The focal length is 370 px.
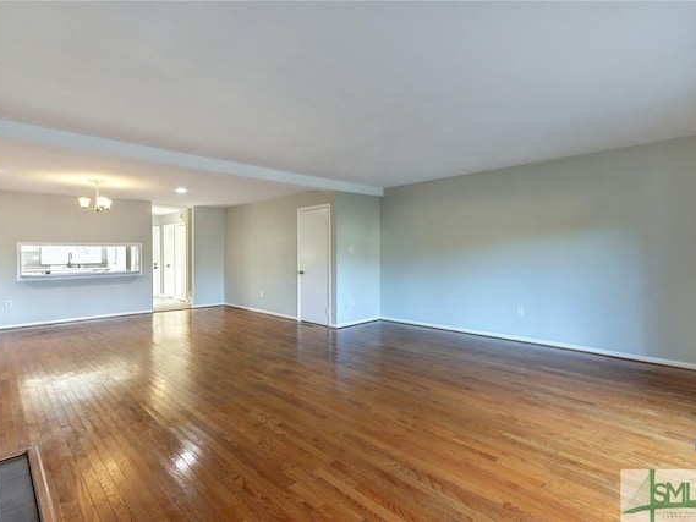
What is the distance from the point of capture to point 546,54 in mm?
2166

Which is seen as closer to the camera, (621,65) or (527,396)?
(621,65)

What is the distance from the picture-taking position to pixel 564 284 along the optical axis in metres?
4.58

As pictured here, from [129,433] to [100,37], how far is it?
8.12 feet

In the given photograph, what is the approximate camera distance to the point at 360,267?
21.1ft

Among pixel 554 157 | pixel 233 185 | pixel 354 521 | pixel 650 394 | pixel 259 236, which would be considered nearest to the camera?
pixel 354 521

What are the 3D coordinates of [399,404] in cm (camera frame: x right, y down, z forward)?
(43, 119, 307)

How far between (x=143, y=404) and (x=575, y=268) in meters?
4.83

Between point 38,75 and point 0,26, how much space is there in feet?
1.76

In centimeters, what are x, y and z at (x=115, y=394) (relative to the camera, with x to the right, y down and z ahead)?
(-206, 118, 331)

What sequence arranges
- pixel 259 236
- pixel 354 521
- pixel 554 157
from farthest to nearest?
1. pixel 259 236
2. pixel 554 157
3. pixel 354 521

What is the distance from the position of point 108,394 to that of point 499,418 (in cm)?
332

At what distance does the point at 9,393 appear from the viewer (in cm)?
335

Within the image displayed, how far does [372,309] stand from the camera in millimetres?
6665

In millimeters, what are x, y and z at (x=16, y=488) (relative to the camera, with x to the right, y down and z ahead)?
(-1803, 1238, 2044)

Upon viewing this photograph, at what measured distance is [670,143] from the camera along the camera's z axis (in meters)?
3.85

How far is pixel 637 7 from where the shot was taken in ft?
5.80

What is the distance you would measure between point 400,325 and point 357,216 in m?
2.00

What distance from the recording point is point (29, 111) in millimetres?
2976

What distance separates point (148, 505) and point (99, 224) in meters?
6.55

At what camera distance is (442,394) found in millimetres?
3276

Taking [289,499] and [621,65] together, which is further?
[621,65]

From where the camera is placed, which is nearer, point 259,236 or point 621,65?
point 621,65
